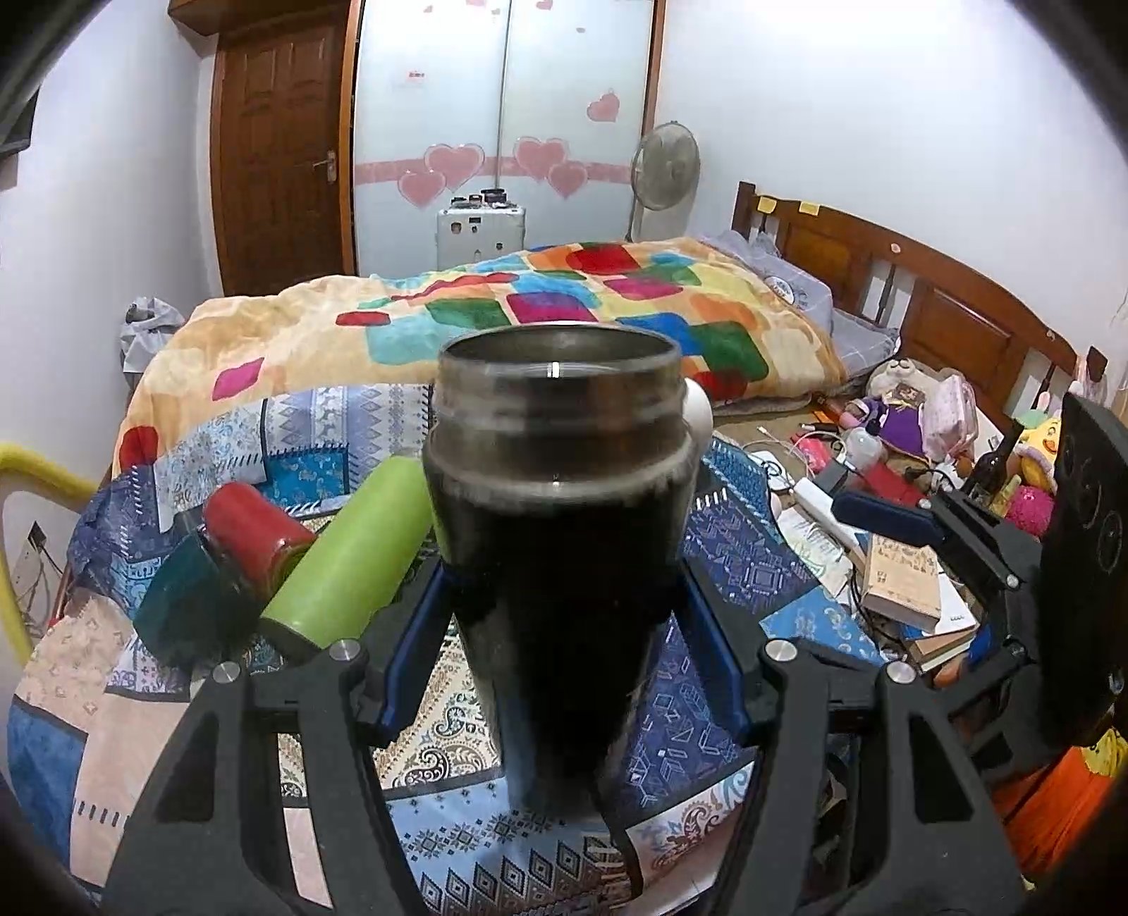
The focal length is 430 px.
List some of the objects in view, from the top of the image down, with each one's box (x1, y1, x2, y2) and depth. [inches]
electric fan: [627, 121, 701, 241], 58.8 in
gray pillow: [701, 230, 834, 335], 42.7 in
colorful blanket: [114, 239, 846, 474], 33.5 in
gray pillow: [832, 311, 900, 379], 39.5 in
green cylindrical bottle: [259, 456, 432, 661], 8.9 in
red cylindrical cup: [203, 482, 316, 598], 9.1 in
book: [861, 535, 942, 633], 15.0 in

